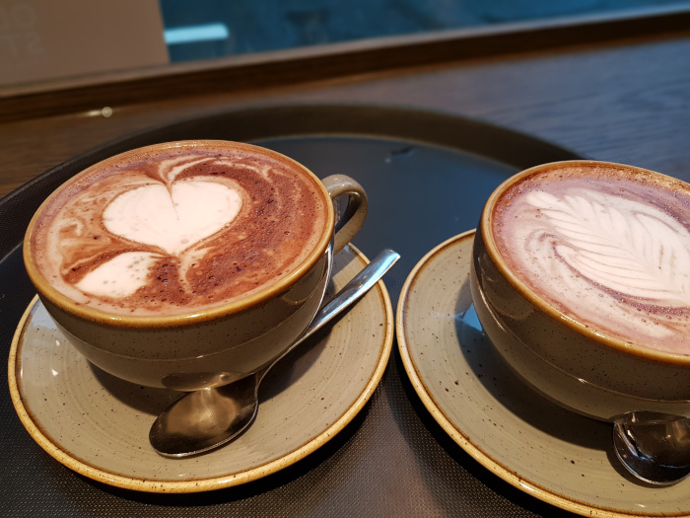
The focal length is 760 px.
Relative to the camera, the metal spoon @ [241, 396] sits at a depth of thirty centimetres.
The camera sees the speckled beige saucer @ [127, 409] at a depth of twenty-nine centimetres.
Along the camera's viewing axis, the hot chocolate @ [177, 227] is twenty-nine centimetres out.
